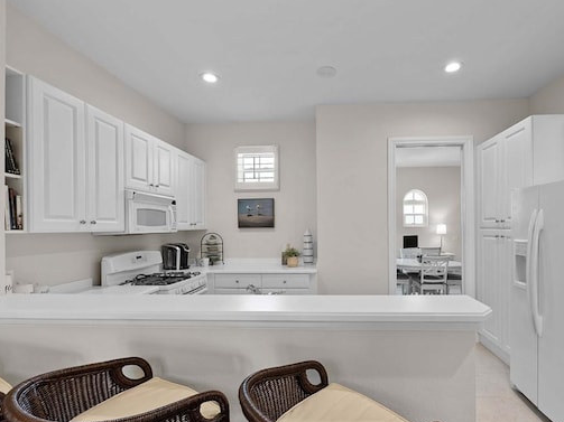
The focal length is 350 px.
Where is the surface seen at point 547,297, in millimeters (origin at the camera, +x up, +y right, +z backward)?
(-534, 1646, -2040)

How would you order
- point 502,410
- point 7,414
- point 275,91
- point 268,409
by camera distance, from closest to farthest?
point 7,414, point 268,409, point 502,410, point 275,91

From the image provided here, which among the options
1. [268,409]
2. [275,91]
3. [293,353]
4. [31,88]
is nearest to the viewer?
[268,409]

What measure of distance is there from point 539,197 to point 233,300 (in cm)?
206

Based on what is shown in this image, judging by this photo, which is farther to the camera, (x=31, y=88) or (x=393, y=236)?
(x=393, y=236)

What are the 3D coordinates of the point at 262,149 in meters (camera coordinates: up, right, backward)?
(0.78, -0.23, -4.47)

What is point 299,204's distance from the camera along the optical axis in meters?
4.44

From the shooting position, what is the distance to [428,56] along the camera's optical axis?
270cm

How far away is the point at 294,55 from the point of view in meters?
2.72

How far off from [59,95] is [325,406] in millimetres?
2156

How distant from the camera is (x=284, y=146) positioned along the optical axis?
176 inches

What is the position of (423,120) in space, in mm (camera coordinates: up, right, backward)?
(985, 1540, -3709)

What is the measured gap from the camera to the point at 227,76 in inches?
123

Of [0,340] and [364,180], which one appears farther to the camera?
[364,180]

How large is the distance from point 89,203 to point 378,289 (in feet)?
9.31

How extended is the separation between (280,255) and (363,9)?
296 cm

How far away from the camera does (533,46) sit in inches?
98.8

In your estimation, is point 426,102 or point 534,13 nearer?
point 534,13

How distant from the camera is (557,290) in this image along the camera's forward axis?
1.96 meters

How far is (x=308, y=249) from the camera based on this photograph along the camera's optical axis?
417 cm

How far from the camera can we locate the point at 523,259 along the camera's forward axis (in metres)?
2.40

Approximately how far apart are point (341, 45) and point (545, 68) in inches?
72.6

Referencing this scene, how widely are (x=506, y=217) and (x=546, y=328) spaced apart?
47.9 inches
